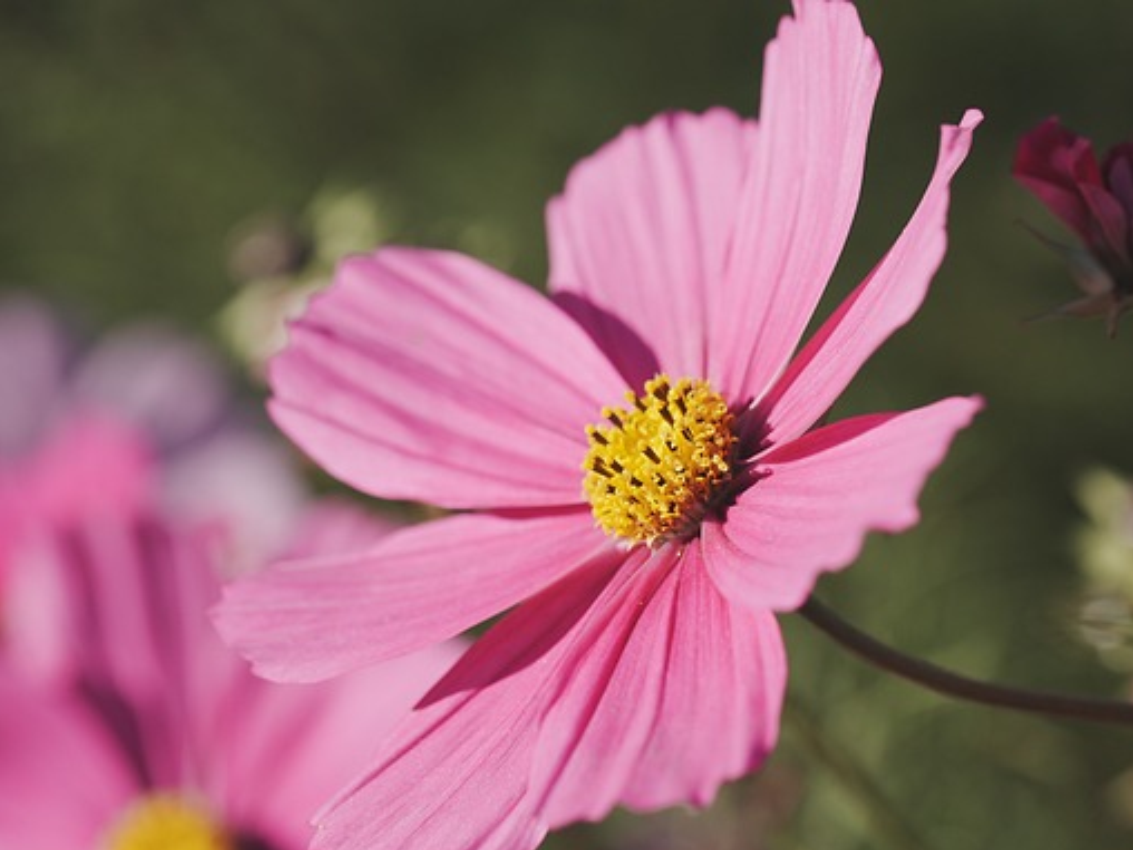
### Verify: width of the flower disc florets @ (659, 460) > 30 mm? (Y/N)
N

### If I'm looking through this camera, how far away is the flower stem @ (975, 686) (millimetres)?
From the lens, the flower stem @ (975, 686) is about 226 mm away.

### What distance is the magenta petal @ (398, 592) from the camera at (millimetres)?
The distance between the lens and the magenta petal @ (398, 592) is 259 mm.

